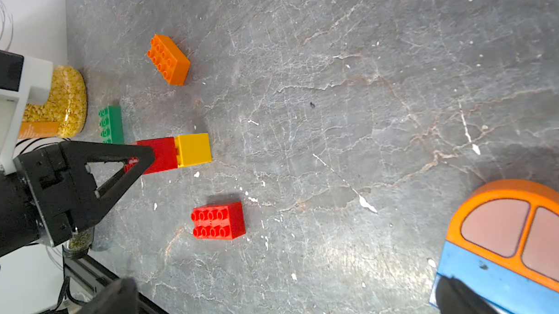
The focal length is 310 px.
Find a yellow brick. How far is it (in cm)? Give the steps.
Position in the image: (194, 145)
Endpoints: (176, 152), (210, 147)
Span in pixels = √((210 − 176)² + (152 − 147)²) = 34 px
True span ≈ 3.7 cm
Depth = focal length × true span / span in pixels = 310 × 3.7 / 34 = 33.7 cm
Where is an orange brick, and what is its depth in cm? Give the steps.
Position in the image: (169, 59)
Endpoints: (151, 40), (185, 79)
Span in pixels = √((185 − 151)² + (79 − 40)²) = 52 px
True span ≈ 6.7 cm
Depth = focal length × true span / span in pixels = 310 × 6.7 / 52 = 39.9 cm
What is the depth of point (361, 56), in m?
0.24
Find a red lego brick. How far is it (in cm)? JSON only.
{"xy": [218, 221], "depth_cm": 32.2}
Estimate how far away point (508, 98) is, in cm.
17.9
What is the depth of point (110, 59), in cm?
52.9
